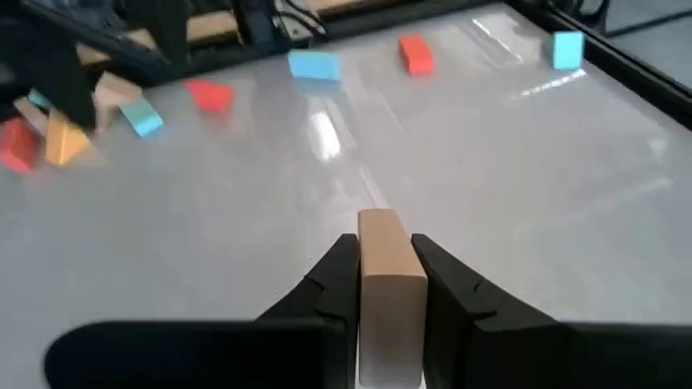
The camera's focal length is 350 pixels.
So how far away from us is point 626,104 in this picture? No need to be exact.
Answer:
About 36 cm.
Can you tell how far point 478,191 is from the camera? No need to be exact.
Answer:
About 31 cm.
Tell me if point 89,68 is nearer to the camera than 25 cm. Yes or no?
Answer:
No.
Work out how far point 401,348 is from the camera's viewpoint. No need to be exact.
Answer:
About 8 cm.
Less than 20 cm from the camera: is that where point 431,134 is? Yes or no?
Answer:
No.
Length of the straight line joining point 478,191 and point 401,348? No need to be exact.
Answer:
About 25 cm.
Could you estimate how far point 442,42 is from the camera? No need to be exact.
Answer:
About 47 cm.
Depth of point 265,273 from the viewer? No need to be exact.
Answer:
About 28 cm.
